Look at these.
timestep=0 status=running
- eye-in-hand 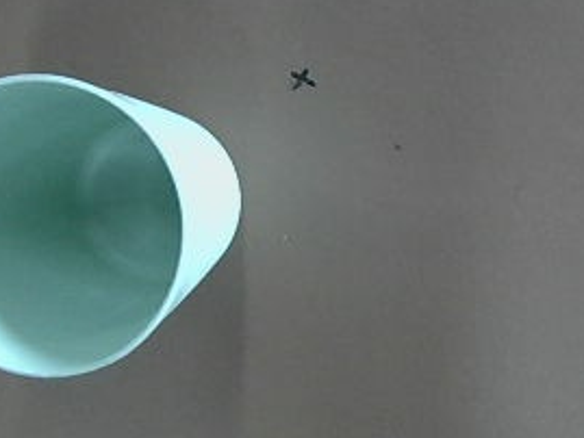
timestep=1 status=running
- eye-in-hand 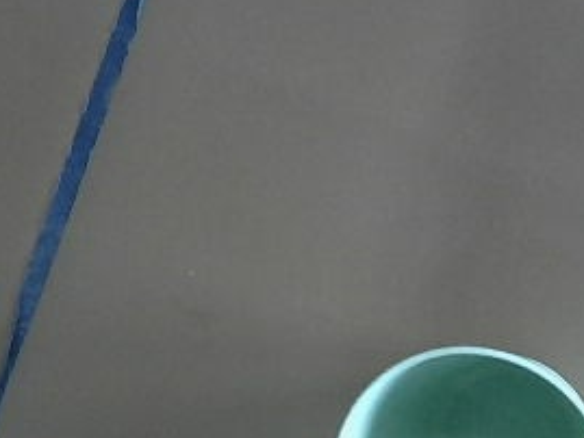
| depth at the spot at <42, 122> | 0.408 m |
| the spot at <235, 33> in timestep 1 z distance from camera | 0.382 m |
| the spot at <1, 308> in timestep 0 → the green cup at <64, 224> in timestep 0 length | 0.052 m |
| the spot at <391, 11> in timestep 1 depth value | 0.362 m |
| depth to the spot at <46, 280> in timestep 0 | 0.314 m |
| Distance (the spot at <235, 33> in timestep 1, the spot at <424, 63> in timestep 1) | 0.074 m |
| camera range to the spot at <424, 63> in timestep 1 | 0.357 m |
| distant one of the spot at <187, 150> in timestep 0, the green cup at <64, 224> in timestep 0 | the green cup at <64, 224> in timestep 0 |
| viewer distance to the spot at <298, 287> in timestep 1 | 0.370 m |
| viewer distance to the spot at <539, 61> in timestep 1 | 0.343 m |
